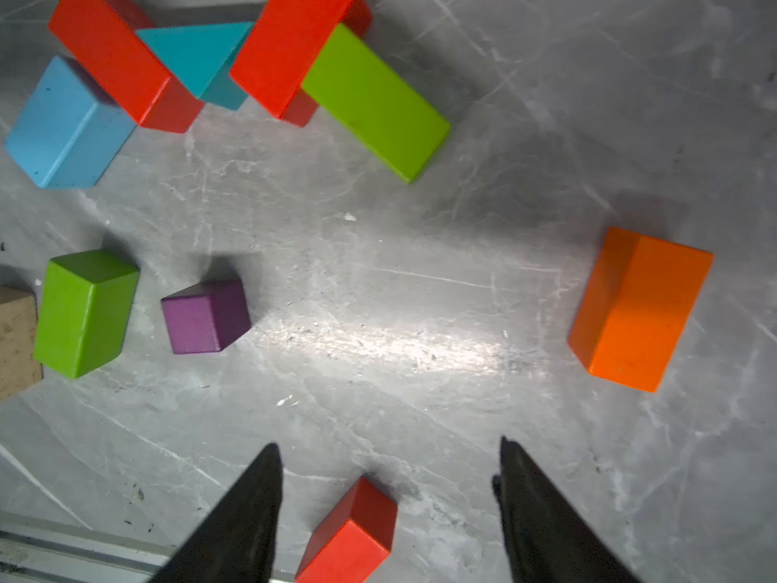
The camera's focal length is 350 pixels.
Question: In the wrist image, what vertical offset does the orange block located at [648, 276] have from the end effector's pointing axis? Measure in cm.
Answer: 2.1 up

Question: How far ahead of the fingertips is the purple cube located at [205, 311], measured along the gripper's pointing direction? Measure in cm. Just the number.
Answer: 8.8

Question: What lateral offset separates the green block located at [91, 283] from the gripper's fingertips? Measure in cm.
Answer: 15.5 left

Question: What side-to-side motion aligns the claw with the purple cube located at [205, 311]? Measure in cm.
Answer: 8.9 left

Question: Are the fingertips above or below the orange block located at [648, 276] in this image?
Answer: below

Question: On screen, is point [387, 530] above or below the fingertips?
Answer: below

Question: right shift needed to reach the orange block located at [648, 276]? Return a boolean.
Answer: true

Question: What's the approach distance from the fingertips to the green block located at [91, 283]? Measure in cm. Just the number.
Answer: 10.0

